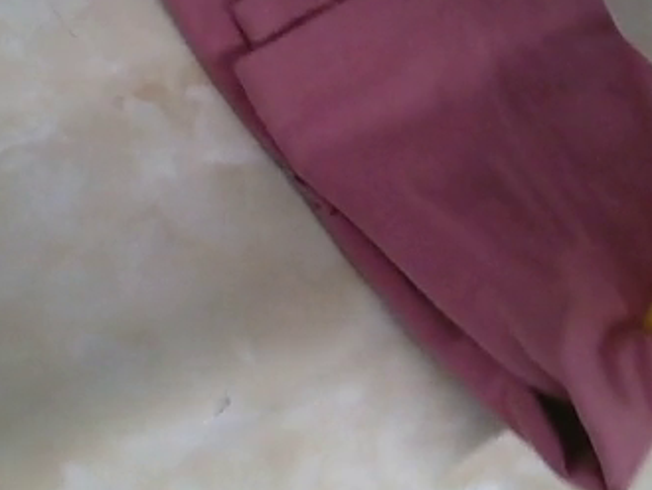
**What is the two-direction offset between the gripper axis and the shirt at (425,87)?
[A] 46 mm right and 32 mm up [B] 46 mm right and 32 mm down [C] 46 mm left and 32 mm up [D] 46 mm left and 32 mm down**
B

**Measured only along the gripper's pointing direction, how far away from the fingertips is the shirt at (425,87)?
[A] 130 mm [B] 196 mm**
B

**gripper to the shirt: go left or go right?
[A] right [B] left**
A

